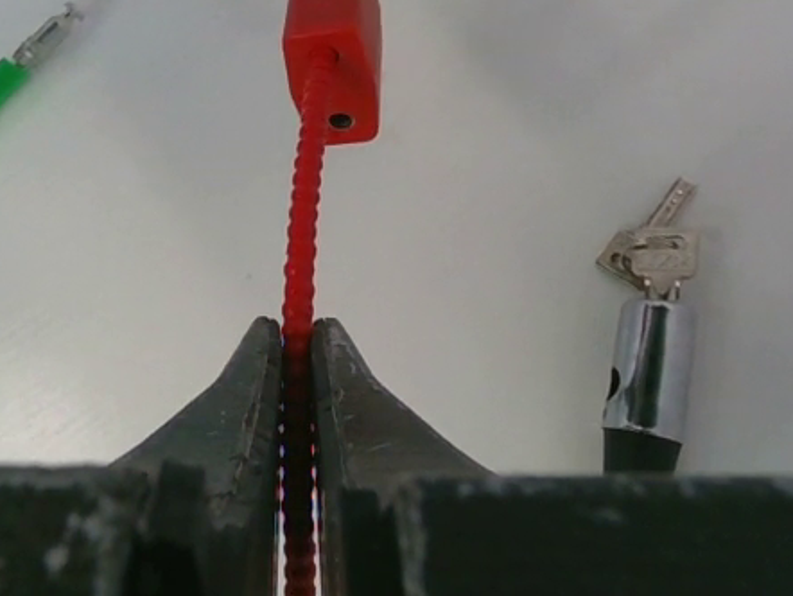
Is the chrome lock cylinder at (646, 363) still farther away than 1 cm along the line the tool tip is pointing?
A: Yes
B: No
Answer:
A
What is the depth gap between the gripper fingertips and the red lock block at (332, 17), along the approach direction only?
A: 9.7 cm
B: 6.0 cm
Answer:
B
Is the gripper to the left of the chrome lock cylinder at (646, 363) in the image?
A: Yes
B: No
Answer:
A
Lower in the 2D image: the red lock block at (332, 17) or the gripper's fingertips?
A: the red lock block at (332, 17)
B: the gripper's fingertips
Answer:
B
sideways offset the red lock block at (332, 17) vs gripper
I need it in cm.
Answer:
0.8 cm to the right.
